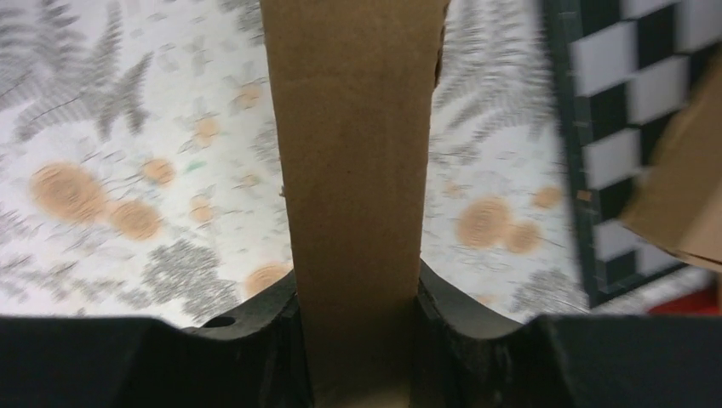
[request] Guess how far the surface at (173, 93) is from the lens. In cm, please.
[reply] 21.8 cm
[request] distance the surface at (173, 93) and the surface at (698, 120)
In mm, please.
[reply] 341 mm
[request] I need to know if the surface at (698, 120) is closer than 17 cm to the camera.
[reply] no
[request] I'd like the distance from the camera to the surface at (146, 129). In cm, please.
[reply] 22.3 cm
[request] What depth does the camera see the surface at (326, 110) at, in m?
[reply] 0.069 m
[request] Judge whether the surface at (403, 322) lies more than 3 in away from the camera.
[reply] yes
